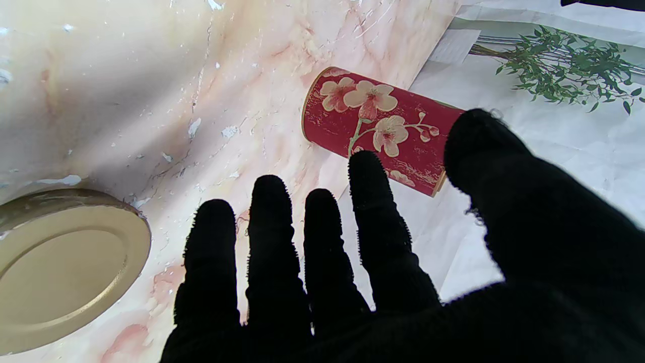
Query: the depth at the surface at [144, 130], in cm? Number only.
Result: 17.6
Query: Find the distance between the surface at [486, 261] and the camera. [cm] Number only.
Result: 44.9
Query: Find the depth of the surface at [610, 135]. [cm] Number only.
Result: 55.6
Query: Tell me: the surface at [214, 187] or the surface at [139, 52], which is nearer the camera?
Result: surface at [139, 52]
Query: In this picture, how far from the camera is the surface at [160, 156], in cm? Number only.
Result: 19.3
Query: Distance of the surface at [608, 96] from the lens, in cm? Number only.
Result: 60.2
